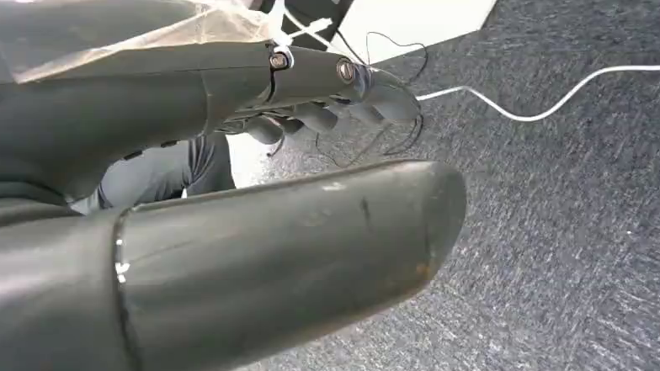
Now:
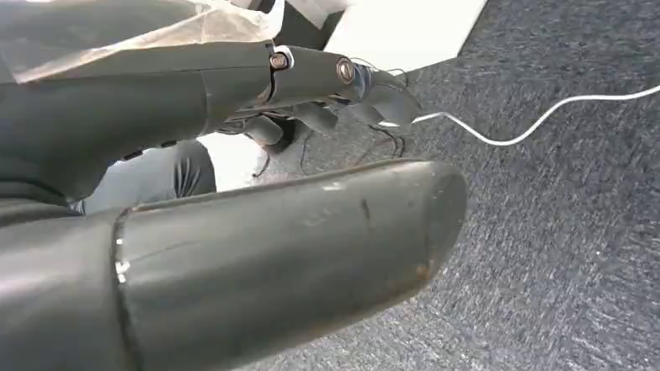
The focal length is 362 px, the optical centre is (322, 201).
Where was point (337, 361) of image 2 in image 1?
[351, 339]
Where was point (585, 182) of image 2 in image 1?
[617, 158]
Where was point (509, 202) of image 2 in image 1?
[534, 180]
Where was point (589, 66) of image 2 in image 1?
[627, 35]
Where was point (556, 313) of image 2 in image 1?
[581, 294]
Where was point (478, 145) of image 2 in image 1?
[502, 122]
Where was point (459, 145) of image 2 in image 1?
[481, 122]
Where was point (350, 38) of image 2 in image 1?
[368, 12]
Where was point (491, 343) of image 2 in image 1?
[511, 324]
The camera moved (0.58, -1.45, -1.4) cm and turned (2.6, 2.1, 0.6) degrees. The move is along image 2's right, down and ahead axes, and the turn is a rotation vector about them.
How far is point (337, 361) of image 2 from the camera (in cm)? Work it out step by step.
In image 1: (351, 339)
Lens distortion: small
Without the rotation = (351, 339) rotated by (-2.6, -2.1, -0.6) degrees = (340, 358)
Parallax in x = 340 - 337 = 3 px, too small to triangulate
Estimated depth ~ 77.8 cm
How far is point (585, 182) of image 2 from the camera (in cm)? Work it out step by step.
In image 1: (617, 158)
Lens distortion: small
Without the rotation = (617, 158) rotated by (-2.6, -2.1, -0.6) degrees = (594, 173)
Parallax in x = 594 - 585 = 9 px, too small to triangulate
Estimated depth ~ 58.4 cm
